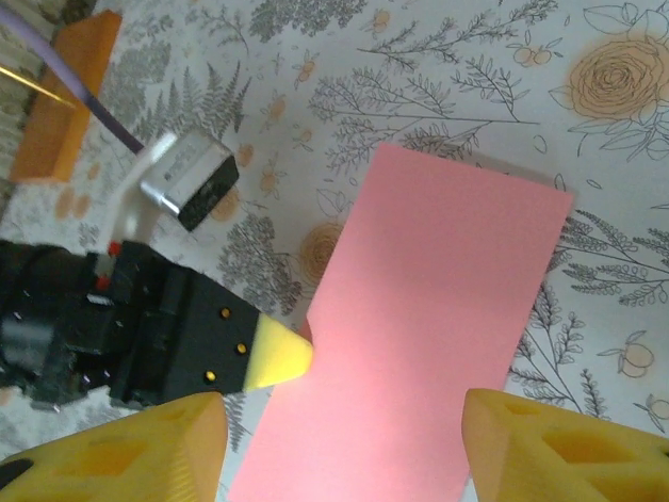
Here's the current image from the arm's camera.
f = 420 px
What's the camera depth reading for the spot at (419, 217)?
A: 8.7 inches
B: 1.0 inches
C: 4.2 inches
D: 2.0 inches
A: 8.7 inches
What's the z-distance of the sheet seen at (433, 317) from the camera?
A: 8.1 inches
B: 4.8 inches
A: 8.1 inches
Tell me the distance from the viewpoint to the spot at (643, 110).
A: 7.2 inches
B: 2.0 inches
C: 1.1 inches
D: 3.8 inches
A: 7.2 inches
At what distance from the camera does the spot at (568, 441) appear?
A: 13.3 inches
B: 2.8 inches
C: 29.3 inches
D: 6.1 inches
B: 2.8 inches
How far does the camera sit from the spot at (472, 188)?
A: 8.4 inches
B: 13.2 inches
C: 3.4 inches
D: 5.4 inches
A: 8.4 inches
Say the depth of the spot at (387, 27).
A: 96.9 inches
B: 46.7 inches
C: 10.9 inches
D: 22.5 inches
C: 10.9 inches
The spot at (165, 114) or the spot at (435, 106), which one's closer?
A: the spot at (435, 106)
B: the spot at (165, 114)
A: the spot at (435, 106)
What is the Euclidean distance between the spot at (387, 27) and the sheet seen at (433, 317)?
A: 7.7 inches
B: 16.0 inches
A: 7.7 inches
